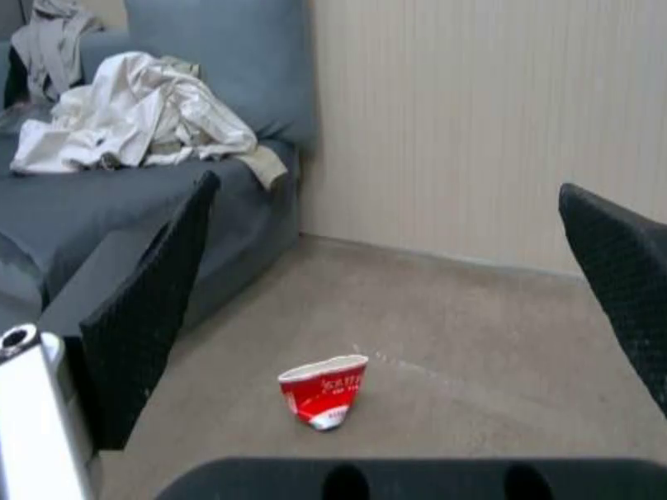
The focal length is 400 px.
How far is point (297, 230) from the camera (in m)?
1.344
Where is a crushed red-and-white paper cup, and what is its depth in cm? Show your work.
Pixel: (324, 393)
Edges: (288, 404), (361, 385)
Apparent span = sqrt((361 - 288)^2 + (404 - 385)^2) = 75 px
Actual span: about 13.1 cm
Depth = focal length * actual span / apparent span = 400 * 13.1 / 75 = 69.9 cm
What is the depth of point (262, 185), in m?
1.073
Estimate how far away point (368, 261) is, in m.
1.203
